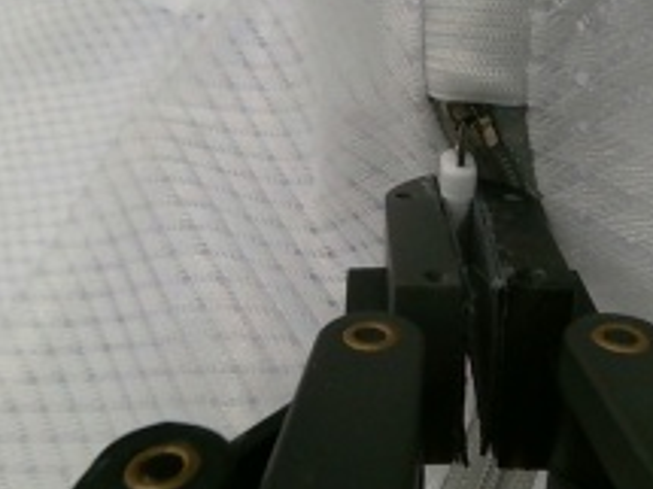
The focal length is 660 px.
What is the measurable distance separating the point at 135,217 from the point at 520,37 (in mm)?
125

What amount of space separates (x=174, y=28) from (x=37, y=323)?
113mm

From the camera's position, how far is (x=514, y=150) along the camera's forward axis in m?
0.125

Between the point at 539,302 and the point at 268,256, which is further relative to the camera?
the point at 268,256

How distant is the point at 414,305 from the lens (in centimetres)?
8.1

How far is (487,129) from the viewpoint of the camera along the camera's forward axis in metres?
0.125

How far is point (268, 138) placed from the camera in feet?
0.605

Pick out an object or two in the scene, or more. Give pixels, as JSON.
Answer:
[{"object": "mesh bag", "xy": [53, 317]}]

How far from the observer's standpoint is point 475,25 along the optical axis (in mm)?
116

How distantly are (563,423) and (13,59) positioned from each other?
0.873 feet

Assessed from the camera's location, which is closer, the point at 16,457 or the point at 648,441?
the point at 648,441

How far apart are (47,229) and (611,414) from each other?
19.1 centimetres

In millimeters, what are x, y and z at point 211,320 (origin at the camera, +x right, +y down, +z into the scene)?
(-28, 19, 170)

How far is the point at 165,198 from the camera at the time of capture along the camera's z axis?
192 mm

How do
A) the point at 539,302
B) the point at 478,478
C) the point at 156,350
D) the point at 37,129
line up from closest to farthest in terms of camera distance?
the point at 539,302, the point at 478,478, the point at 156,350, the point at 37,129

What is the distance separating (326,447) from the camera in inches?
2.32

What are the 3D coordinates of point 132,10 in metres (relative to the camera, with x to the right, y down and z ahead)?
(-0.074, -0.090, 0.257)

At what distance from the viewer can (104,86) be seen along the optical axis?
0.239 metres
